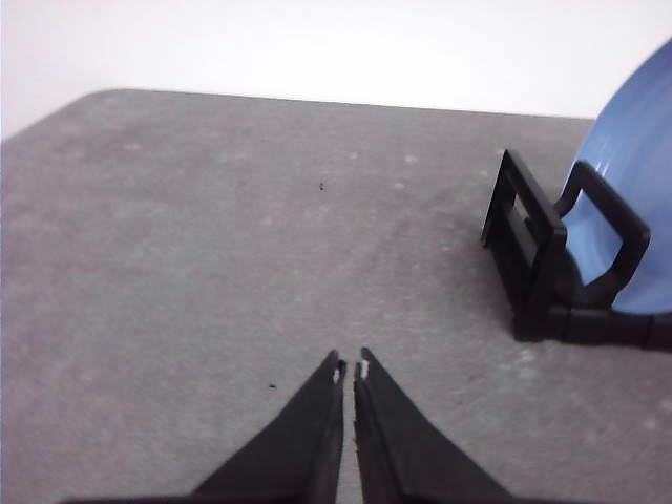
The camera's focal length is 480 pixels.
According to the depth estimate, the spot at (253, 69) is 68.4 cm from the camera.
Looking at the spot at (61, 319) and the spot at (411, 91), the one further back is the spot at (411, 91).
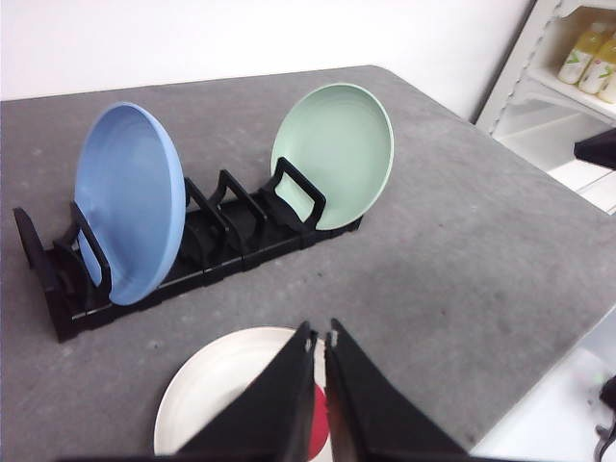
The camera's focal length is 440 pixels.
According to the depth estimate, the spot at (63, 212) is 55.1 cm from the camera.
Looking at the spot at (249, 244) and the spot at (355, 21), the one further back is the spot at (355, 21).
